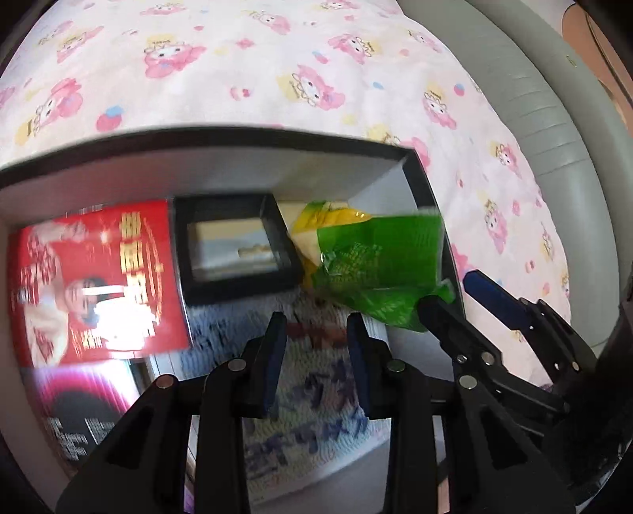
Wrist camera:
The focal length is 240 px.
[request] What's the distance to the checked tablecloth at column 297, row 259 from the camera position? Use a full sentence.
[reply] This image doesn't seem to have a checked tablecloth in it.
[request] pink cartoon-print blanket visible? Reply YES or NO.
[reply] YES.
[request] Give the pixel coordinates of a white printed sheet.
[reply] column 316, row 403
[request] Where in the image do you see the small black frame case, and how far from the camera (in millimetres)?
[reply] column 234, row 245, 150 millimeters
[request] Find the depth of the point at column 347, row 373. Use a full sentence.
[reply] The estimated depth of the point at column 347, row 373 from the camera is 160 millimeters.
